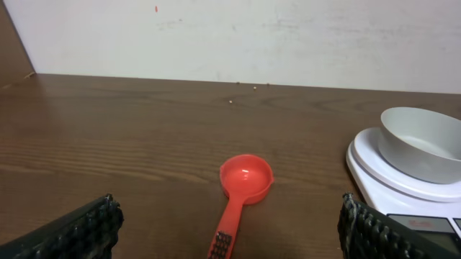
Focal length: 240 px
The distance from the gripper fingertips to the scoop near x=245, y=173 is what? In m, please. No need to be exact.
About 0.22m.
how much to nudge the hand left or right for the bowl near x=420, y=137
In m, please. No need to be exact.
Something like 0.27m right.
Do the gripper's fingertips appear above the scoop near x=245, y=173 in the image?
No.
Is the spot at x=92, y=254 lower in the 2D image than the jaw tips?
Yes.
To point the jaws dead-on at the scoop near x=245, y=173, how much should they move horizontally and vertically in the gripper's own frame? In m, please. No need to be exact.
Move 0.02m right and 0.12m down.
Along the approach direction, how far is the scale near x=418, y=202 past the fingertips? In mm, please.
132mm ahead.
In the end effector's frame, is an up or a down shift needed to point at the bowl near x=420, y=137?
Move the gripper down.
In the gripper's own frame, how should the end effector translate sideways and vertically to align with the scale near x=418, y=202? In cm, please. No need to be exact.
The gripper should go 22cm right and 12cm down.
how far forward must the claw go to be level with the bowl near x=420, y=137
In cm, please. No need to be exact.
Roughly 23cm ahead of the tips.
